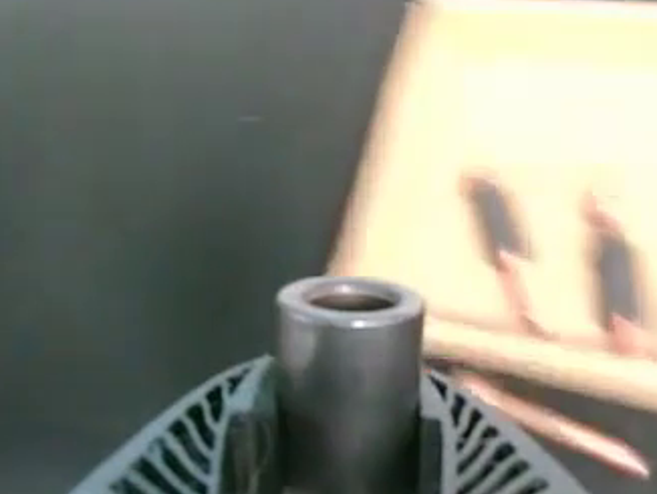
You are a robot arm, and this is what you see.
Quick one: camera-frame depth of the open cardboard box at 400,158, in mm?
About 406 mm
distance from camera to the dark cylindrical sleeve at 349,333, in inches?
About 5 in
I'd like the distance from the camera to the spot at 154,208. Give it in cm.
About 49 cm
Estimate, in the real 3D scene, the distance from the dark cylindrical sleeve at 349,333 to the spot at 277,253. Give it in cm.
About 33 cm
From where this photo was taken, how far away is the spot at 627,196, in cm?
About 38 cm
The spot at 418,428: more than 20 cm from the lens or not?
No
